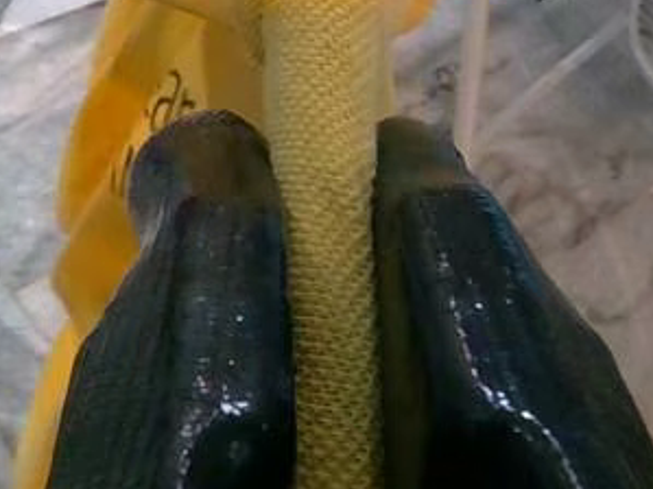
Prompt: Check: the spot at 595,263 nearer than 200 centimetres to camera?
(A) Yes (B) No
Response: A

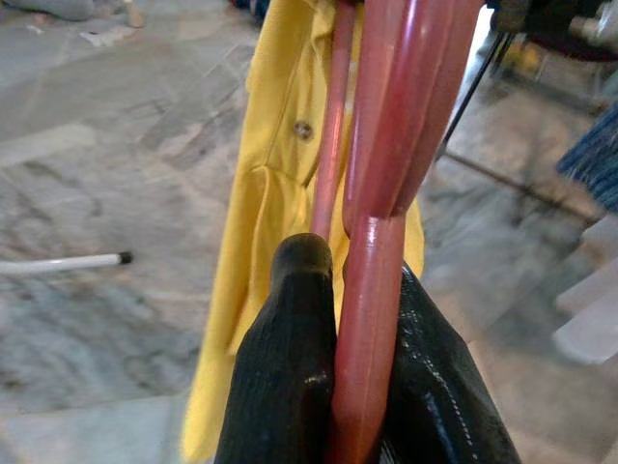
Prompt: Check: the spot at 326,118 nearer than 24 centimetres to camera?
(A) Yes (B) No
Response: A

